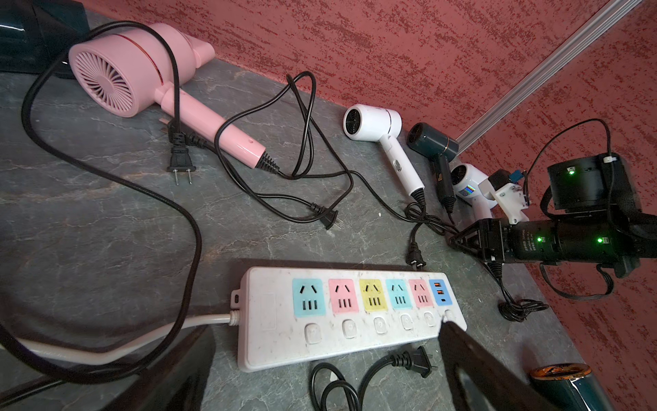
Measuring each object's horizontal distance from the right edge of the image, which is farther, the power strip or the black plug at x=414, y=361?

the power strip

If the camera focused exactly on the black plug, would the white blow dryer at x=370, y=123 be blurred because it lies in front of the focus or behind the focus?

behind the focus

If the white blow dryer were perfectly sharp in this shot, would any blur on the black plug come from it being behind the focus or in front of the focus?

in front of the focus

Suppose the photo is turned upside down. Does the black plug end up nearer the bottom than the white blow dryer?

no

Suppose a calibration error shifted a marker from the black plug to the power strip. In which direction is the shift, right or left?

left

